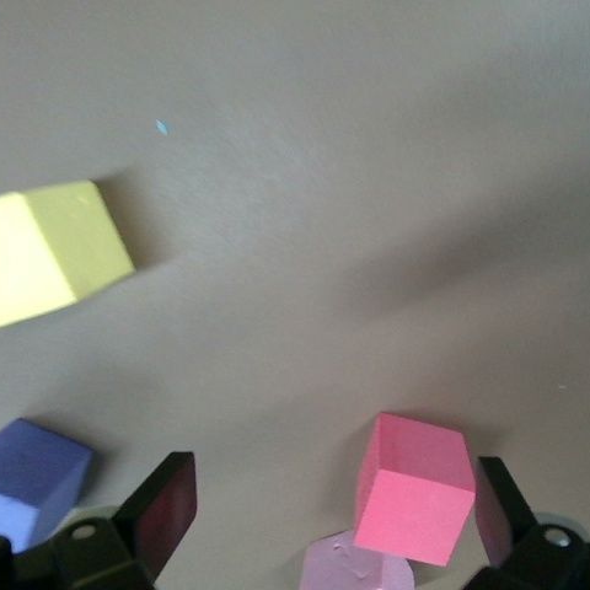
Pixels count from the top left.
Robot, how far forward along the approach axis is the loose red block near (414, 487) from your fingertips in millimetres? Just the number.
106
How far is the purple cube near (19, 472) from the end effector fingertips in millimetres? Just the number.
261
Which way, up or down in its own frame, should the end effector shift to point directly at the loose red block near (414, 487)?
down
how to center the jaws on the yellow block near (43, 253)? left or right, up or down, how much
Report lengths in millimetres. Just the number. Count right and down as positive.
-151, -79
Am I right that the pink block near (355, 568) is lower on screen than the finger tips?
yes
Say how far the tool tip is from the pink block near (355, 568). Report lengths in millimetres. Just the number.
202
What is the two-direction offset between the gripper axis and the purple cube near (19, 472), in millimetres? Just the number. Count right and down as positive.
-214, 61
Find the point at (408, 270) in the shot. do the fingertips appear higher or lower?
lower
